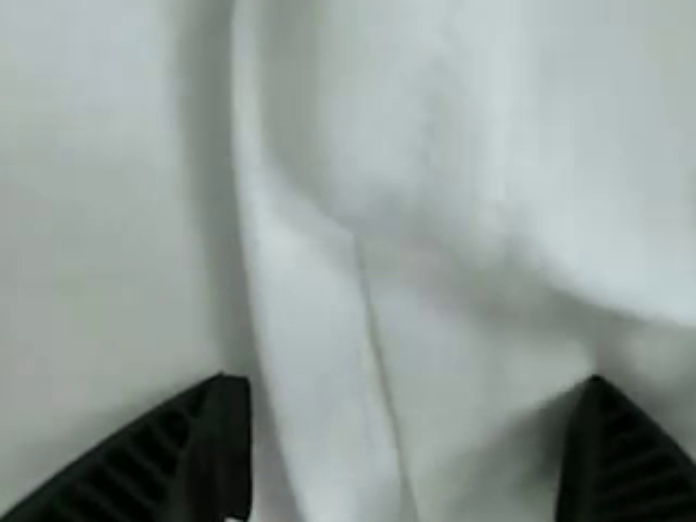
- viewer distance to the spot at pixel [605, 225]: 11.1 cm
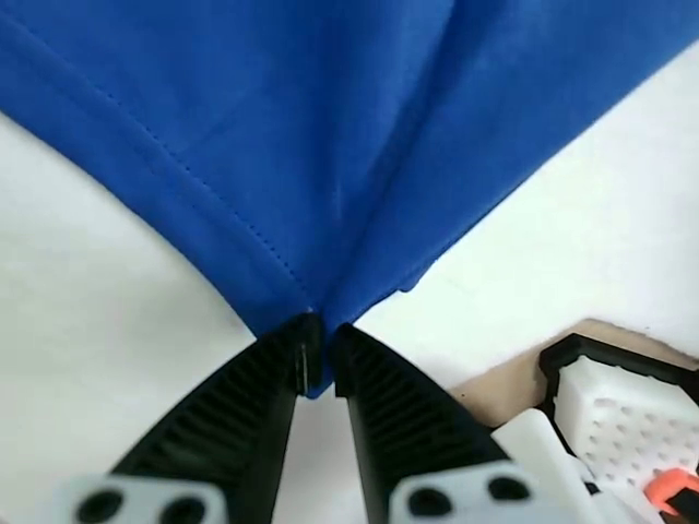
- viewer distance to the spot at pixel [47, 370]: 16.2 cm
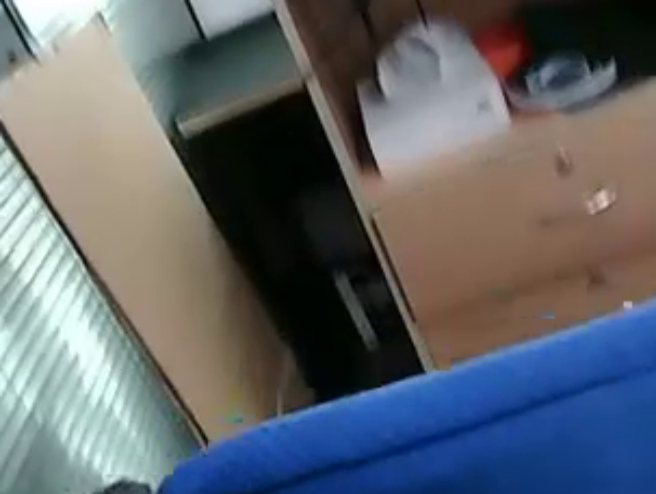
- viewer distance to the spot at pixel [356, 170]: 170.1 cm
